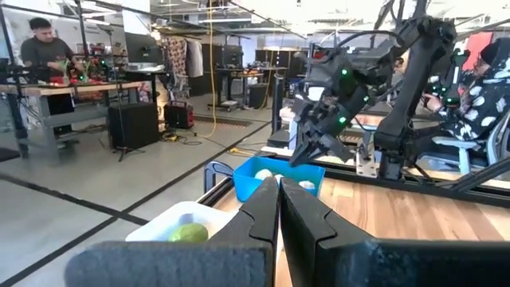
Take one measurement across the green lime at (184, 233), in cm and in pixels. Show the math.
True size: about 5.3 cm
Endpoints: (172, 233), (207, 233)
Size in pixels = 207 - 172 = 35 px
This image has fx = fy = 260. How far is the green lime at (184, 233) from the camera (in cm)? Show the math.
Depth = focal length * true size / size in pixels = 260 * 5.3 / 35 = 39.4 cm
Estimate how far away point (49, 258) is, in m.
1.563
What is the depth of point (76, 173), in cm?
275.1
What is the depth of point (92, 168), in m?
2.879
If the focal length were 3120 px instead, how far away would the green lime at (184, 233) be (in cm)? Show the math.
Depth = focal length * true size / size in pixels = 3120 * 5.3 / 35 = 472.5 cm
